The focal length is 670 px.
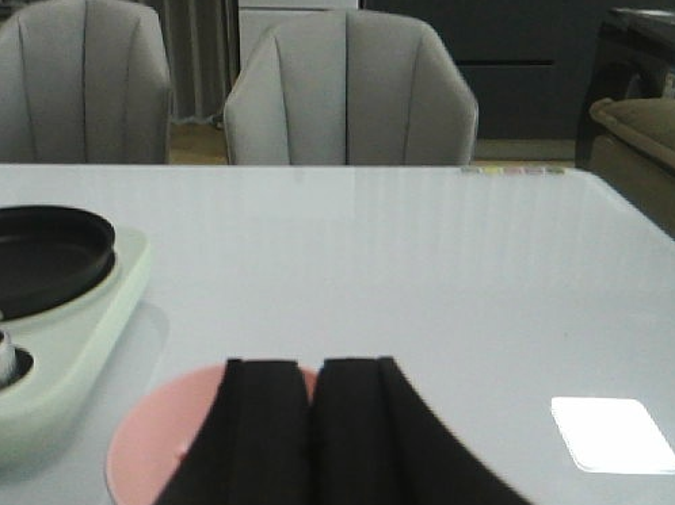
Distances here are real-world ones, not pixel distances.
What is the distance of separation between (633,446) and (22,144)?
5.001 ft

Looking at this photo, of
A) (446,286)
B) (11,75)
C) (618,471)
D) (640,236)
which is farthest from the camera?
(11,75)

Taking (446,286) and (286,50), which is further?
(286,50)

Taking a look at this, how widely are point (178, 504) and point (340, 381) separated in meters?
0.037

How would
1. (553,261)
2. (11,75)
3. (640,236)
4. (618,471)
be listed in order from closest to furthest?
(618,471) → (553,261) → (640,236) → (11,75)

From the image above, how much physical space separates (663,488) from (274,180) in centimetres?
59.1

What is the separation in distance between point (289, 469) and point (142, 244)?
48.4cm

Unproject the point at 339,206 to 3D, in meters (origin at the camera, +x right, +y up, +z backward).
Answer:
(0.002, 0.055, -0.796)

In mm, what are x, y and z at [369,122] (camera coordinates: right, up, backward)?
(64, 262, -1340)

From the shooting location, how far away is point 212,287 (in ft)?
1.990

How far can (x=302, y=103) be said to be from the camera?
4.328 ft

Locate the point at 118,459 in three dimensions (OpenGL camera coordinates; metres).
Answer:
(-0.107, -0.101, -0.326)

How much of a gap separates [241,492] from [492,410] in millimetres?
403

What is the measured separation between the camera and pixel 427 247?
697 millimetres

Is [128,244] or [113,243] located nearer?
[113,243]

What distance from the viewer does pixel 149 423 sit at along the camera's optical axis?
0.360 metres

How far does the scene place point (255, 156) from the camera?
4.165ft

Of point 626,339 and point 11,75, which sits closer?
point 626,339

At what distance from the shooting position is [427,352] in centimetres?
52.1

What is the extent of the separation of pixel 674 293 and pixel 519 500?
0.606 m

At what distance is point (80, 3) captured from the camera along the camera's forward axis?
5.097ft

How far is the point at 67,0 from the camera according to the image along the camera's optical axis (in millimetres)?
1550

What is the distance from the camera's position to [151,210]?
2.534 feet
